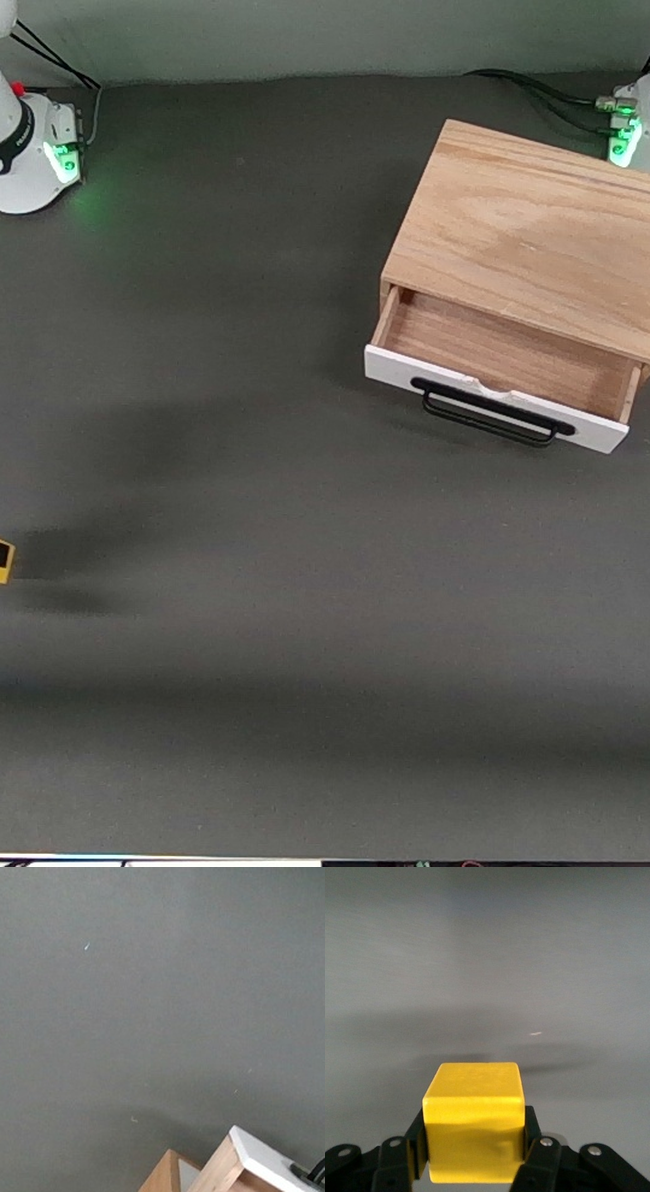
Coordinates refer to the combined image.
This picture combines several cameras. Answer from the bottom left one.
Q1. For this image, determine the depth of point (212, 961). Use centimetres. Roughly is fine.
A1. 55 centimetres

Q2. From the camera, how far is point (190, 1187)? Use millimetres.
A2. 467 millimetres

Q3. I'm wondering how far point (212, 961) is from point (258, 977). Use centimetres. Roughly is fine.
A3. 5 centimetres

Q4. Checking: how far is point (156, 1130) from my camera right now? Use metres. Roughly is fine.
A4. 0.58 metres

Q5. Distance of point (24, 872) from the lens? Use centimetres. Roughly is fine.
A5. 54 centimetres

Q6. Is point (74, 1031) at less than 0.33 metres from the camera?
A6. No

